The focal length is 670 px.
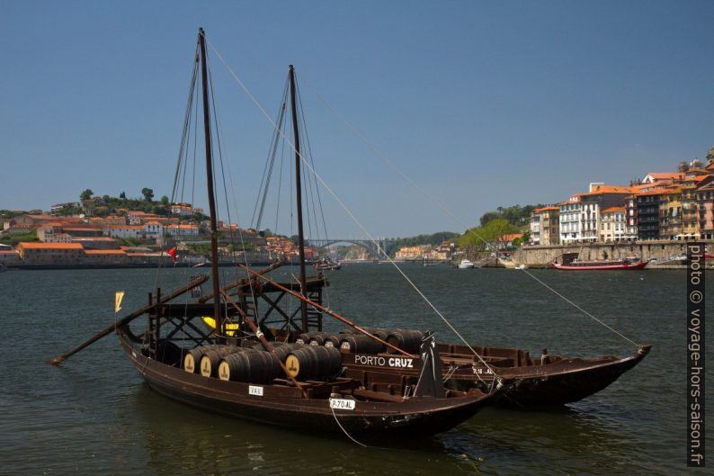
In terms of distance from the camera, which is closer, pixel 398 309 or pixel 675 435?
pixel 675 435

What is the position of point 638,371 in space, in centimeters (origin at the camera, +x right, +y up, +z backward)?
(1248, -591, -2973)

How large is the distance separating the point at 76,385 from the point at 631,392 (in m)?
22.6

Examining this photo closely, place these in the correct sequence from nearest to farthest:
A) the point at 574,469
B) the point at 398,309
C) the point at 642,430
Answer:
the point at 574,469 → the point at 642,430 → the point at 398,309

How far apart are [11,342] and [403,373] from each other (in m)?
31.5

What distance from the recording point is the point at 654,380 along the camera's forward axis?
27.9 metres

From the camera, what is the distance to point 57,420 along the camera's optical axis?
2255 centimetres

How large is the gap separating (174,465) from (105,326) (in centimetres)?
3704

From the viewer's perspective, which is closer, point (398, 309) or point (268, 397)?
point (268, 397)

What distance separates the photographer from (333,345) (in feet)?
79.9

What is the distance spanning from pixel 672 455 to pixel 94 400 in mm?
20043

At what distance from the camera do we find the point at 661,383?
27219 mm

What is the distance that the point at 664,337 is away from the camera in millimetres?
41188

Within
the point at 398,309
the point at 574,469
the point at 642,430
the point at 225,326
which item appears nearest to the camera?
the point at 574,469

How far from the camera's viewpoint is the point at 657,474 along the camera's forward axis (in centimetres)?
1670

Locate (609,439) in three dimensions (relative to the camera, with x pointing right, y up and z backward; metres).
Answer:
(7.41, -5.92, -19.66)

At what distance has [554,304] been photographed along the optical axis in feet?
227

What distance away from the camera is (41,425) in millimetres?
21891

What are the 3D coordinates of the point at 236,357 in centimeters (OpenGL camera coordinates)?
(-377, -373, -2086)

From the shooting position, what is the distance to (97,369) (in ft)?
106

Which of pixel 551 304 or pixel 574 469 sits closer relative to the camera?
pixel 574 469

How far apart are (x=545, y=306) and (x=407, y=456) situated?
5206cm

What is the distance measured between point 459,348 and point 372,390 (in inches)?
265
